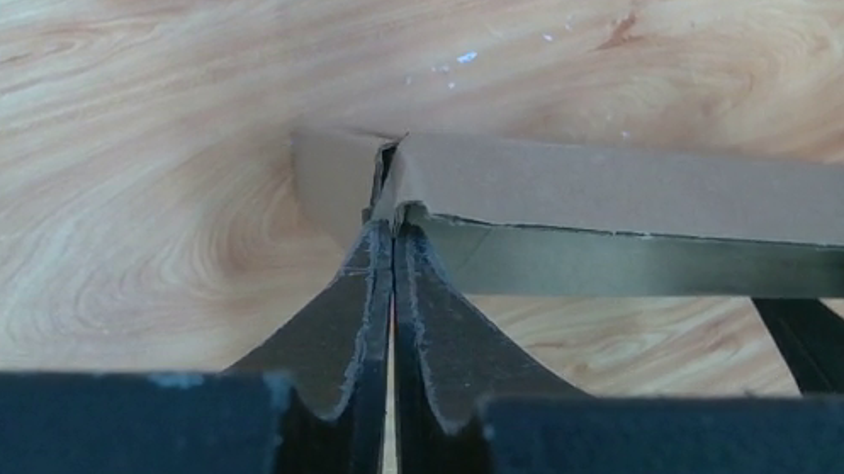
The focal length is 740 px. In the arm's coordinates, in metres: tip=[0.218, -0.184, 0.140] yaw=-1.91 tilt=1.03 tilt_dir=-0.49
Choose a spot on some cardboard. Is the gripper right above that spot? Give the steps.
Cardboard: at (552, 220)
Spot straight below the gripper: (304, 238)
Offset right in the picture ≈ 0.040 m
Offset up in the picture ≈ 0.004 m
Picture right, in the arm's axes = (cos(yaw), sin(yaw)) = (cos(-1.91), sin(-1.91)) = (-0.333, -0.943)
Picture up, in the arm's axes = (-sin(yaw), cos(yaw)) = (0.943, -0.333)
Move = offset right * picture right + offset up * picture up = 0.040 * (-0.333, -0.943) + 0.004 * (0.943, -0.333) = (-0.010, -0.039) m
Target = tip + move = (0.218, -0.184) + (-0.010, -0.039) = (0.208, -0.223) m
Distance to move = sqrt((-0.010)^2 + (-0.039)^2) = 0.040 m
Lined up (within 0.02 m)? 0.040 >= 0.02, so no
